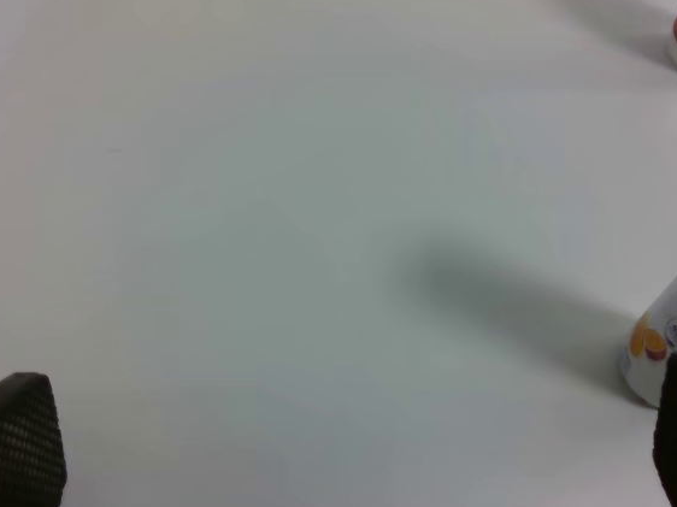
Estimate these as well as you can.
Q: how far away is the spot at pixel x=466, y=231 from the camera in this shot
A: About 43.3 cm
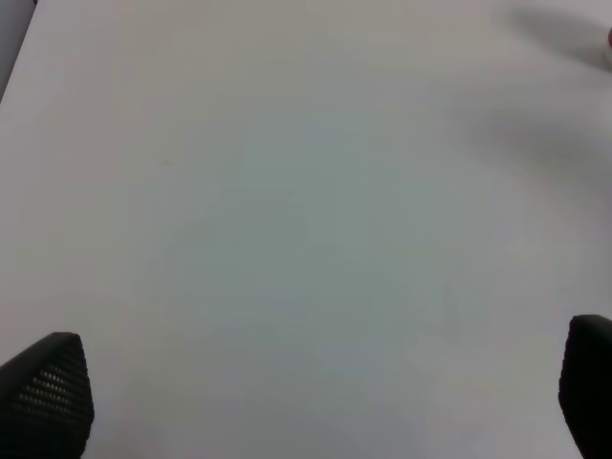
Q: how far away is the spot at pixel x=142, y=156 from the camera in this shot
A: About 46.1 cm
